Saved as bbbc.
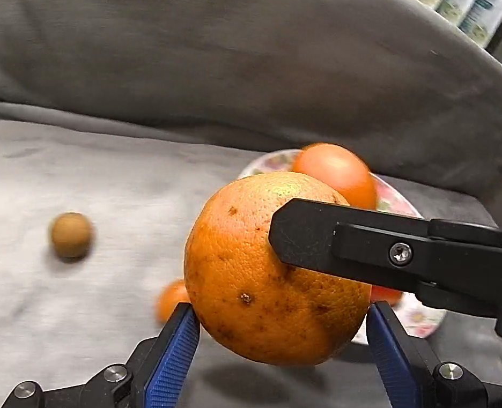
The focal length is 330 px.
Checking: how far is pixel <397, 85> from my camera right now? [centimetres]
28.3 cm
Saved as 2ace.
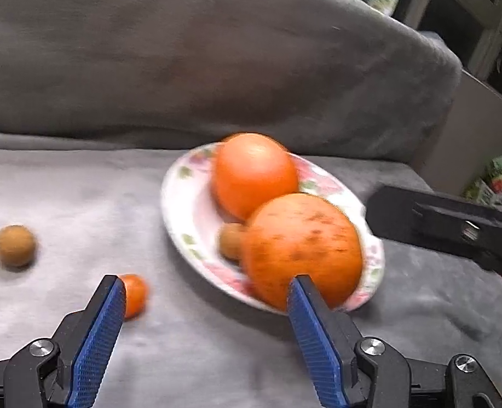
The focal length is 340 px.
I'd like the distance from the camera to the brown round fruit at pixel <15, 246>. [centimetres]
16.4 cm
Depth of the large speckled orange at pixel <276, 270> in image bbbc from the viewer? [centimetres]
9.9 cm
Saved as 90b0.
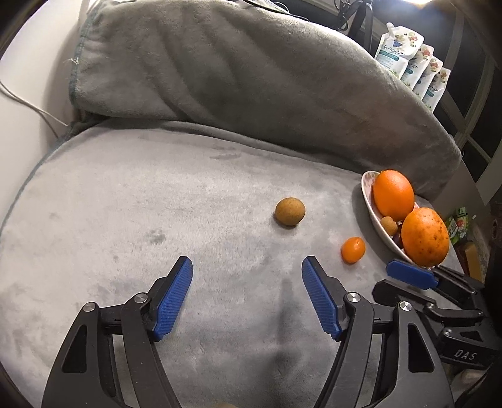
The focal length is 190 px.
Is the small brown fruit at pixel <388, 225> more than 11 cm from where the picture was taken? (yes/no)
Yes
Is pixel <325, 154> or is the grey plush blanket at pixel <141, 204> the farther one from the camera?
Pixel <325, 154>
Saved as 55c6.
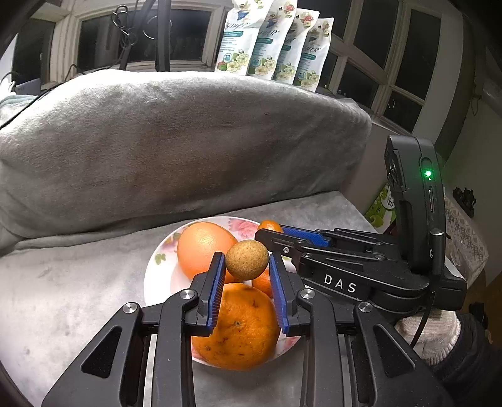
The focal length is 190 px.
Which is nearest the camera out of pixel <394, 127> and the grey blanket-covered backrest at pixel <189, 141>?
The grey blanket-covered backrest at pixel <189, 141>
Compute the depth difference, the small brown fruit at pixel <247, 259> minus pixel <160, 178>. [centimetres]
-9.0 cm
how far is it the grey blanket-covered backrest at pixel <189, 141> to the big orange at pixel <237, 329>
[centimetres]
18.1 cm
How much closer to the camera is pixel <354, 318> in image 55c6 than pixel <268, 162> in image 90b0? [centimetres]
18.0 cm
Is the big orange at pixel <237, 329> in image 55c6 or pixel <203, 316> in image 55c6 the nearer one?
Pixel <203, 316> in image 55c6
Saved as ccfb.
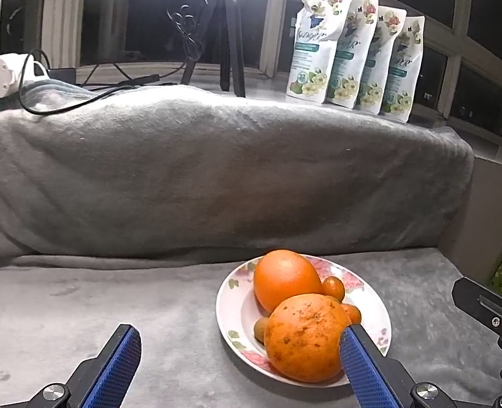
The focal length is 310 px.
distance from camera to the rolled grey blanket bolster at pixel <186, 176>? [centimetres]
32.2 cm
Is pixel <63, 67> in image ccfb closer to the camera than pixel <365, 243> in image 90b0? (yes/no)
No
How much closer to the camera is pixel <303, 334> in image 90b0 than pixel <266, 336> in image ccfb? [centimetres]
11.4 cm
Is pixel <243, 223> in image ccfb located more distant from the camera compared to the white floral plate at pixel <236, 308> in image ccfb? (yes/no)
Yes
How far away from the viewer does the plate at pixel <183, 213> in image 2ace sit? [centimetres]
23.3 cm
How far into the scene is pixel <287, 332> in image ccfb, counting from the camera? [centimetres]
21.6 cm
